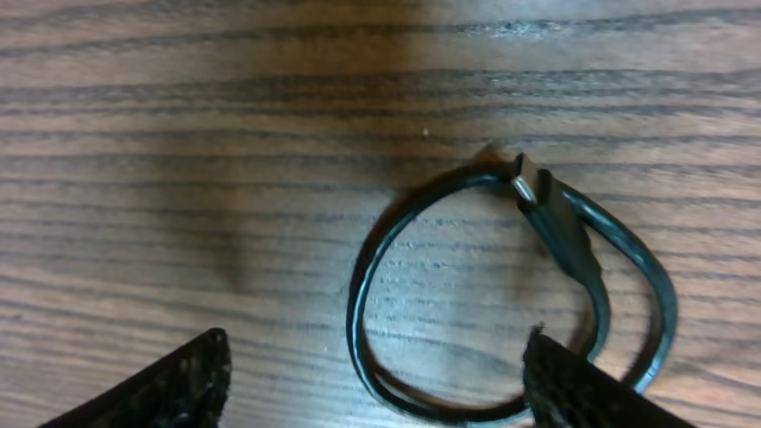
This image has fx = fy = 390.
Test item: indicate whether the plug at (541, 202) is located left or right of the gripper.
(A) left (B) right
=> B
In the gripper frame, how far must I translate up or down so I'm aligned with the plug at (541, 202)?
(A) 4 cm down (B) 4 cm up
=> B
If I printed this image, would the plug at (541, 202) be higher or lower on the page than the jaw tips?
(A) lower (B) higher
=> B
